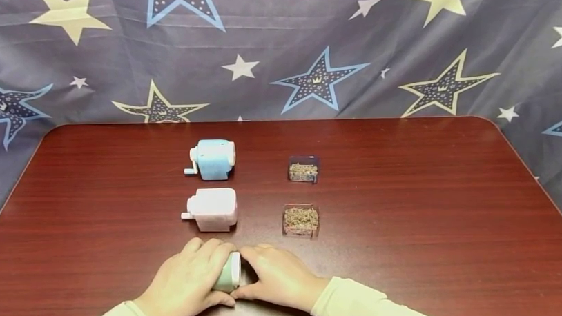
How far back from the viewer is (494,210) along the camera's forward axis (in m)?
0.631

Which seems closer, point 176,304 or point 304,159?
point 176,304

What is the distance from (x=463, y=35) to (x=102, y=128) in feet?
2.484

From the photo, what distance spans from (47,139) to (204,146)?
39.8 centimetres

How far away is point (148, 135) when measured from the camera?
29.54 inches

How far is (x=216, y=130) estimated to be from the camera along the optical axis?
76.3 centimetres

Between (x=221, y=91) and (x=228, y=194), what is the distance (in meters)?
0.242

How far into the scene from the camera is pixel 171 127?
0.770 meters

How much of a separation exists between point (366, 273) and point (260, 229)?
187 millimetres

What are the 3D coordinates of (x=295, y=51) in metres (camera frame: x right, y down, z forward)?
(0.024, -0.206, 0.582)

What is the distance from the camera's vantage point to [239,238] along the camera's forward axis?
1.883 ft

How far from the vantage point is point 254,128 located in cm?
76.4

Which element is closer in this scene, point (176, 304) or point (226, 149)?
point (176, 304)

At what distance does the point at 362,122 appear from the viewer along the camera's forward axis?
2.614 ft

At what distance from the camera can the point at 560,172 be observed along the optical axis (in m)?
0.627

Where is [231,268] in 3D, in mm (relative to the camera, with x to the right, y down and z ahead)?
(-67, 167, 457)

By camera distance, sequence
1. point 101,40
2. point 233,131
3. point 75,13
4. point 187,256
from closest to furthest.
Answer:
1. point 187,256
2. point 75,13
3. point 101,40
4. point 233,131

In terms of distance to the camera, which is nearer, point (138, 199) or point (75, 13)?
point (75, 13)

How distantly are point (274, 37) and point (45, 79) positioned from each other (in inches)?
17.34

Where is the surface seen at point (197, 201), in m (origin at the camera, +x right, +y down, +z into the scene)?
(-0.133, 0.077, 0.530)

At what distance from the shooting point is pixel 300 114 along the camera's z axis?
773mm

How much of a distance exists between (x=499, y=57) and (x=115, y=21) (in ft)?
2.308

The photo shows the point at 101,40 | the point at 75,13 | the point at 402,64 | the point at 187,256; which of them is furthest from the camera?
the point at 402,64
